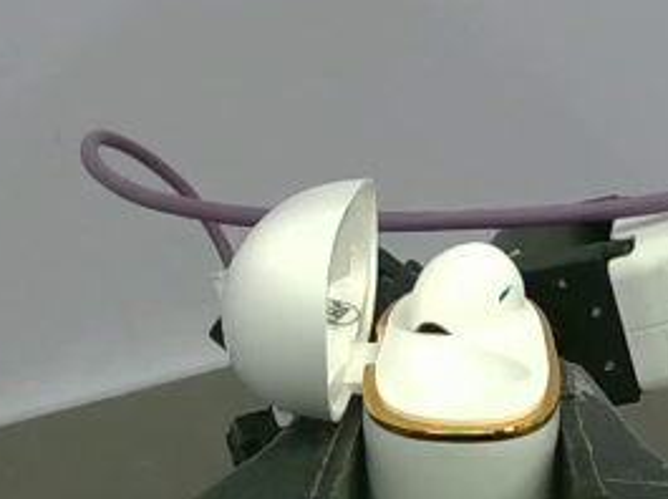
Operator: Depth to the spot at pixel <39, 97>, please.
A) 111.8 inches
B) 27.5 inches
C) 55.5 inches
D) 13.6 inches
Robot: B
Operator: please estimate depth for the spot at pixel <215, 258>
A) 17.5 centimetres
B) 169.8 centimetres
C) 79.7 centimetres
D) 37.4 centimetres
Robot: C
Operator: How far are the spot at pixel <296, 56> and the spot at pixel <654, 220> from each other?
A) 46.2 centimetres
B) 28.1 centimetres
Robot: A
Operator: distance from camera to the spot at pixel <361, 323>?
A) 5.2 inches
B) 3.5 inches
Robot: A
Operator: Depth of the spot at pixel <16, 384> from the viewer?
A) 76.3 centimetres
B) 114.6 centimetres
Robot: A
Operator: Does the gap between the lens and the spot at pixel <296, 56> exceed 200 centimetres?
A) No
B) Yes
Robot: A
